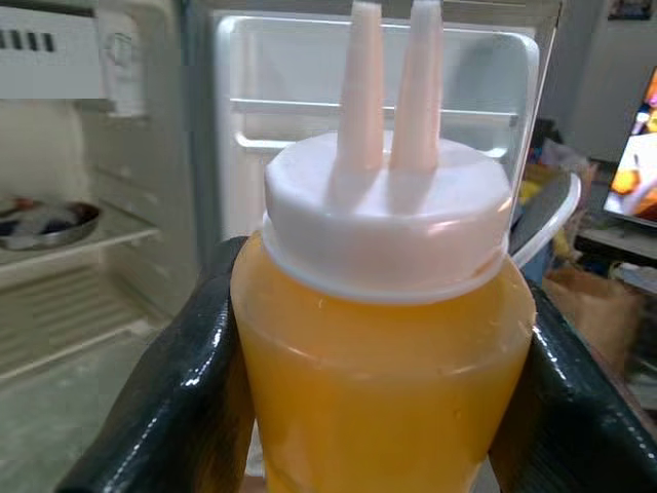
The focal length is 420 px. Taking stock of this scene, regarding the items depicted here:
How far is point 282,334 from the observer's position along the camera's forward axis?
0.058 metres

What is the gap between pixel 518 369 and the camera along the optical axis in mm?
61

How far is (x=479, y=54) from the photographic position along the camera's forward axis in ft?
1.585

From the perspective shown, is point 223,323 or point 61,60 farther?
point 61,60

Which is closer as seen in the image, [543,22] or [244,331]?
[244,331]

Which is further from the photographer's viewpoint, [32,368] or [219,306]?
[32,368]

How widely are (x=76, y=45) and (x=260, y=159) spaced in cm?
25.9

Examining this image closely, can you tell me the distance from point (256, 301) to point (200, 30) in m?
0.507

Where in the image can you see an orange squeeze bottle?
(379, 359)

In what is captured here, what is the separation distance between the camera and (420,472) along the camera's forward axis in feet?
0.214

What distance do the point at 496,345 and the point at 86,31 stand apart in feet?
1.939

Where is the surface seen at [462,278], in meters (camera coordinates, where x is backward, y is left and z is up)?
(-0.059, -0.019, -0.005)

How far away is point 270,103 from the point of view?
1.466 ft

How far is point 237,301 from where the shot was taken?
64 mm

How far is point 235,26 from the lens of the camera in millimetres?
437

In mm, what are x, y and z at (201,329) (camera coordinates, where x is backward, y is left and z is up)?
(-61, 19, -13)

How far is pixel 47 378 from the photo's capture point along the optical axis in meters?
0.563

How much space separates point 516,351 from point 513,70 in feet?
1.676
